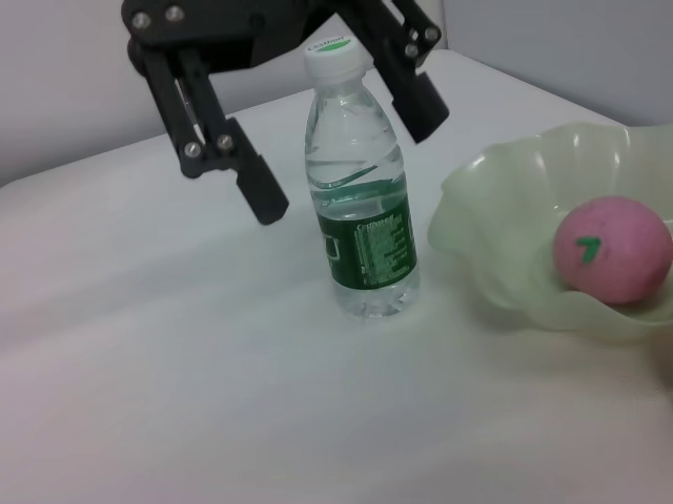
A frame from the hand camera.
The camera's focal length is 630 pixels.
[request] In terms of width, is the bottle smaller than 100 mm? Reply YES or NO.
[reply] YES
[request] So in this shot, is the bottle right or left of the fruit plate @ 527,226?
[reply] Left
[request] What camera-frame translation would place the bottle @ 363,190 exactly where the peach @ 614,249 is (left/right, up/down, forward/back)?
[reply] Right 142 mm / down 35 mm / back 7 mm
